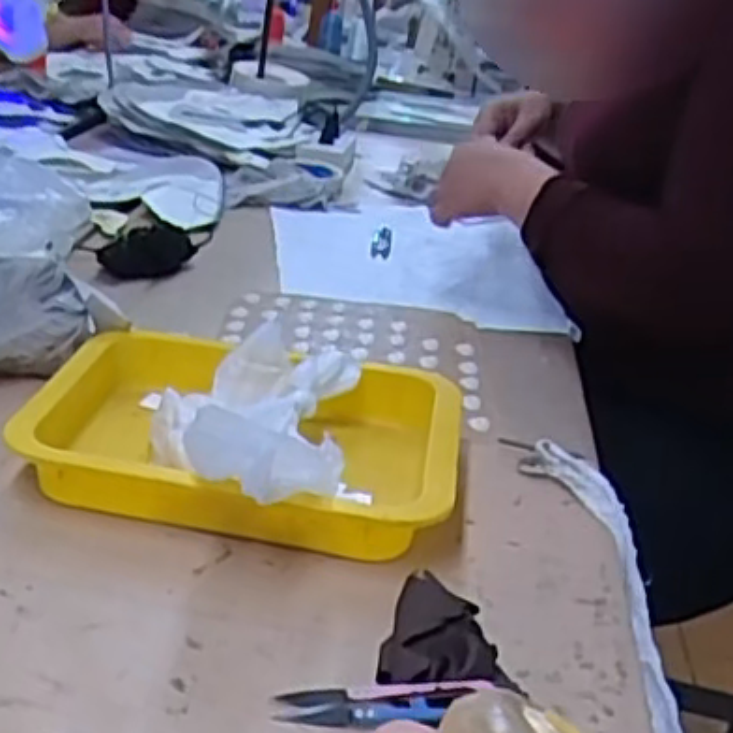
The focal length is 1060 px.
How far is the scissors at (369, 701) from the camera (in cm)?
46.6
